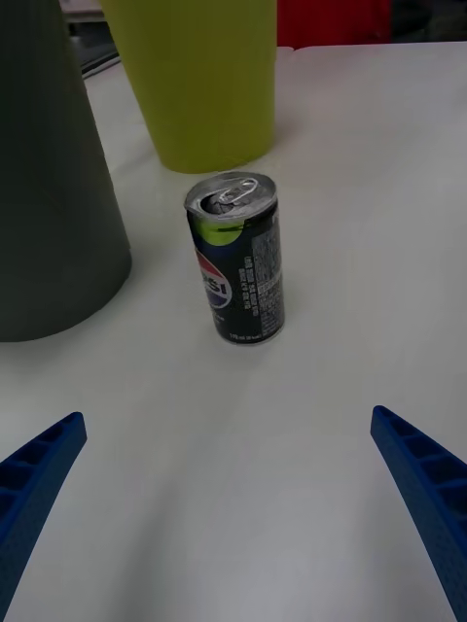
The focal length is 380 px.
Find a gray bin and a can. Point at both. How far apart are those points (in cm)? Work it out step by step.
Gray bin: pixel (50, 194), depth ≈ 24.3 cm
Can: pixel (239, 261), depth ≈ 21.1 cm
Gap in the image plane ≈ 13.0 cm
Depth gap = 24.3 - 21.1 = 3.2 cm
Total distance = sqrt(gap in the image plane^2 + depth gap^2) = sqrt(13.0^2 + 3.2^2) = 13.4 cm
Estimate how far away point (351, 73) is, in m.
0.64
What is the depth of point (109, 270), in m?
0.32
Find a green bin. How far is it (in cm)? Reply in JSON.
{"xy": [200, 78], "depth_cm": 38.4}
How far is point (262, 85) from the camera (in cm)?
41.3
